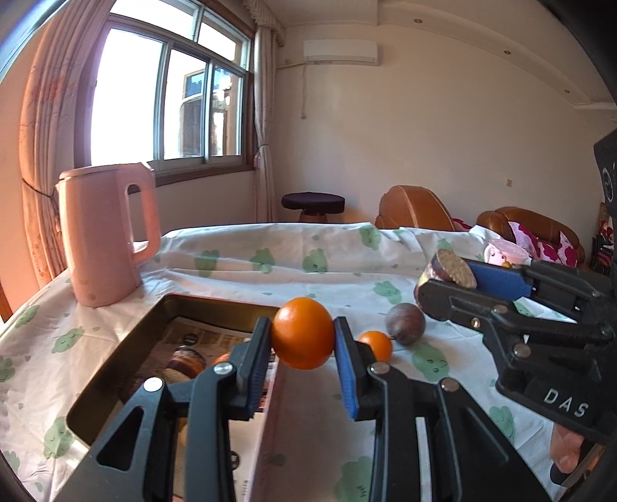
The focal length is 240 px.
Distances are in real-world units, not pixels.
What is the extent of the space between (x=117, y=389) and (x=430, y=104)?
9.464 ft

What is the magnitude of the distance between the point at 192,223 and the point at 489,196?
2.97 metres

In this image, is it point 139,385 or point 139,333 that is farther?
point 139,333

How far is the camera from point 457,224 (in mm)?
1334

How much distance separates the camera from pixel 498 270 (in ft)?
0.34

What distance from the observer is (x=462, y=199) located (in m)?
2.09

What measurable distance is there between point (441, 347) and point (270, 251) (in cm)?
31.0

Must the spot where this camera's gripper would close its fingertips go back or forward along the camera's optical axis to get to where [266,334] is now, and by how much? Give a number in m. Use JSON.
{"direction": "back", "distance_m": 0.026}

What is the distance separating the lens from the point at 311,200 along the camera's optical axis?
2069mm

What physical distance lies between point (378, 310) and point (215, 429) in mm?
291

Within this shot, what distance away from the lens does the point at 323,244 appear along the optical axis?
1.387ft

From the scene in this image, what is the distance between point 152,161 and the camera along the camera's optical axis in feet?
3.55

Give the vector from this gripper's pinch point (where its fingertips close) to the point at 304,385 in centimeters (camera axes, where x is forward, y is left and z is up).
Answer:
(6.7, -0.3, -7.7)

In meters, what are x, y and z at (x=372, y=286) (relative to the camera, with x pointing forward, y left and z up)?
(0.364, -0.113, -0.036)

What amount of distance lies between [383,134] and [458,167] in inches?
35.54

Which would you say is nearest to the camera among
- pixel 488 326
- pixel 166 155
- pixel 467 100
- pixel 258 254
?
pixel 488 326

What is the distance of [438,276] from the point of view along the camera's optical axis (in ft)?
0.36

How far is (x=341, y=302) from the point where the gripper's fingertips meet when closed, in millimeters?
202

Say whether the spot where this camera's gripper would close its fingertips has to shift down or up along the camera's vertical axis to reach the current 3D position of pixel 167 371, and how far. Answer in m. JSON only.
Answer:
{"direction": "down", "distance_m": 0.057}

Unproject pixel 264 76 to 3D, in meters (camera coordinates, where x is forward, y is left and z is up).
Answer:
(1.718, 0.359, 1.801)

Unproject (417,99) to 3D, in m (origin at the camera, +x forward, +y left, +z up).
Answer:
(1.808, -1.217, 1.731)

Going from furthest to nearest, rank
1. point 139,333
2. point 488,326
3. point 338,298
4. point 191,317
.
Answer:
point 338,298 > point 191,317 > point 139,333 > point 488,326

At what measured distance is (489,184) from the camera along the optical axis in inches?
75.50

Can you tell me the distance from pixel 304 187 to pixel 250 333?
2.41 m

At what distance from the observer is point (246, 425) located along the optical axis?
153 mm

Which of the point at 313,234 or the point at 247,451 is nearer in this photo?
the point at 247,451
